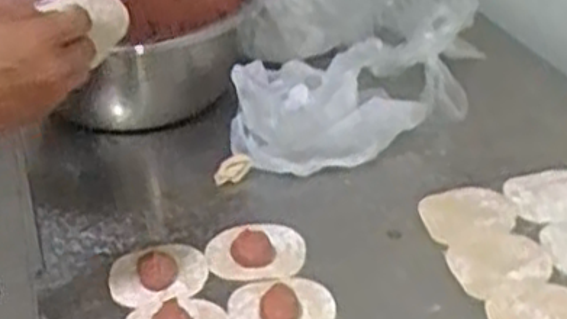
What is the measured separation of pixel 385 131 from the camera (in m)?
0.914

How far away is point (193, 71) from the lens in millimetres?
968

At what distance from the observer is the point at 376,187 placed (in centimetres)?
89.3

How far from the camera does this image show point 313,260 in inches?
31.52

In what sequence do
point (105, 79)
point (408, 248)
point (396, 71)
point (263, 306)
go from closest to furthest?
point (263, 306) < point (408, 248) < point (105, 79) < point (396, 71)

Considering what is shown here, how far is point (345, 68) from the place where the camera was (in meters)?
0.898

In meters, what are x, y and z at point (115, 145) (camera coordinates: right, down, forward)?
(-0.176, -0.015, 0.992)

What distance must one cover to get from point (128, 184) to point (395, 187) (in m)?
0.313

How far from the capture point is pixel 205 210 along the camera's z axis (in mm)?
886

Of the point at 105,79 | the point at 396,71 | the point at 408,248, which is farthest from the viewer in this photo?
the point at 396,71

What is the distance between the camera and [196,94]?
100.0 centimetres

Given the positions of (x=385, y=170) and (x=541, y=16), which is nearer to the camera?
(x=385, y=170)

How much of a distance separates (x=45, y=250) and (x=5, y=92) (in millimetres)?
244

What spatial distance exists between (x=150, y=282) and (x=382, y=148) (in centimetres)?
27.4

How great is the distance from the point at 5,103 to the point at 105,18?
3.51 inches

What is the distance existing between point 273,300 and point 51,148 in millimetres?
331

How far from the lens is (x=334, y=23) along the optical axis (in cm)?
109.9

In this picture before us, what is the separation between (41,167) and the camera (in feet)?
3.194

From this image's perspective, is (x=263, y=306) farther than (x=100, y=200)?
No

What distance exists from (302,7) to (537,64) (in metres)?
0.255

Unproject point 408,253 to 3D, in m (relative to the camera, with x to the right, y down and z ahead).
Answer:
(0.103, 0.078, 0.814)

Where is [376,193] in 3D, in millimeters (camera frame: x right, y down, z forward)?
(83, 31, 885)

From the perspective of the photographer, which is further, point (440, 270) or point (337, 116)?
point (337, 116)
